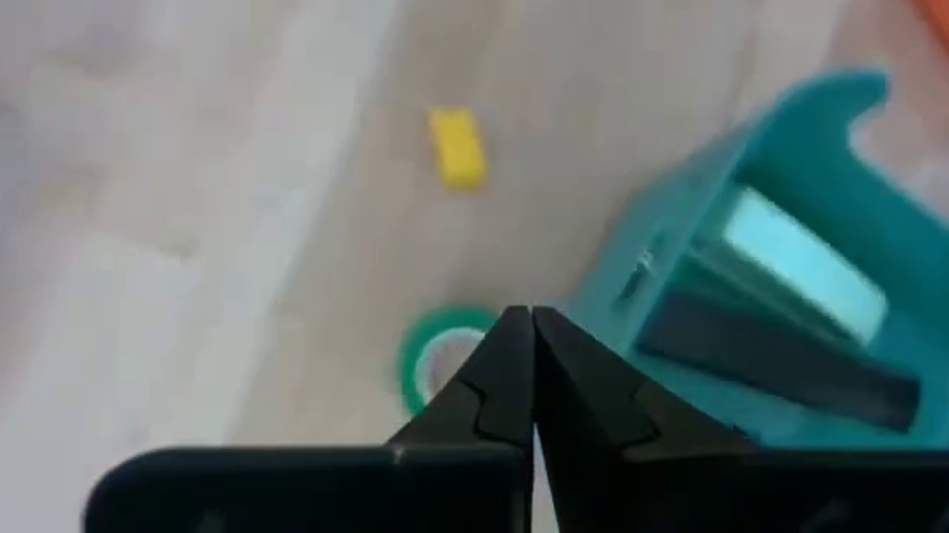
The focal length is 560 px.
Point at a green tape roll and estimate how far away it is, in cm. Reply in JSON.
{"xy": [454, 323], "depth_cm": 25.9}
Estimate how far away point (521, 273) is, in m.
0.285
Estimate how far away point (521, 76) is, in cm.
29.0
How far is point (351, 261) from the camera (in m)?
0.271
